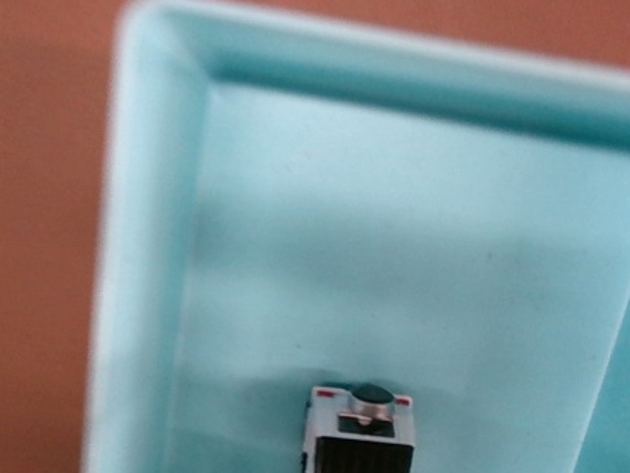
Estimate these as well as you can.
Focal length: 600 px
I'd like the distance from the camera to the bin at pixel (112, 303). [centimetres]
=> 19.9
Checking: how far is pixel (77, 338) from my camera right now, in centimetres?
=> 30.5
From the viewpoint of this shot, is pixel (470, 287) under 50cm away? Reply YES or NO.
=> YES
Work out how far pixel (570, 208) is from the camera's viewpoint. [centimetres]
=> 29.1
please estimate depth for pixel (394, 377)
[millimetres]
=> 306
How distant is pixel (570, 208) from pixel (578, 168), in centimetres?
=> 1.9
